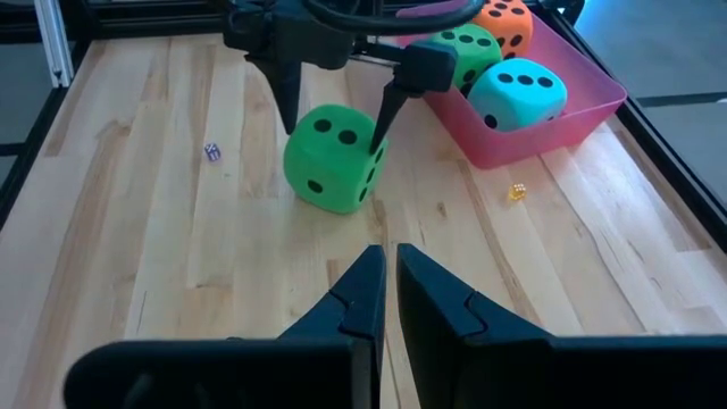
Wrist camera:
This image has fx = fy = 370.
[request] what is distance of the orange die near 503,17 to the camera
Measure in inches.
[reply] 18.2
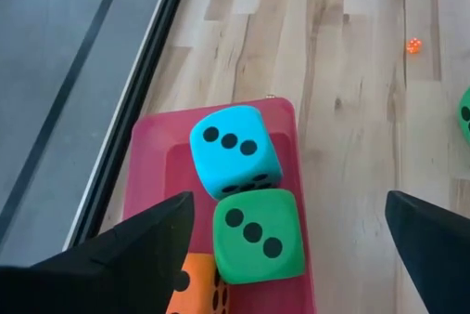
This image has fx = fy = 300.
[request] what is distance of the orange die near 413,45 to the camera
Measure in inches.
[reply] 15.5
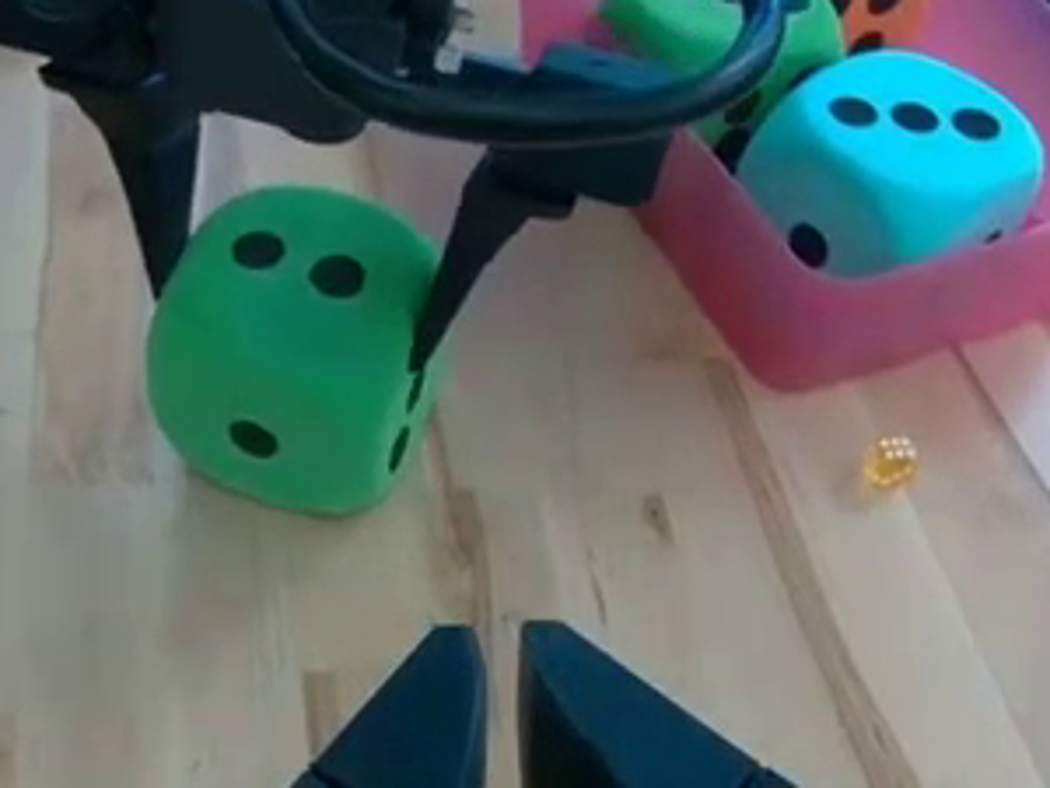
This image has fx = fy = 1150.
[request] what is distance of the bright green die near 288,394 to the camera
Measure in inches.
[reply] 13.3
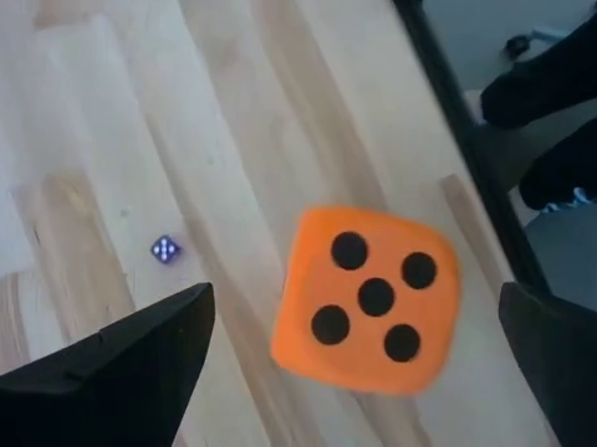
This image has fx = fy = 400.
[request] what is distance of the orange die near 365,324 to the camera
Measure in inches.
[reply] 6.8
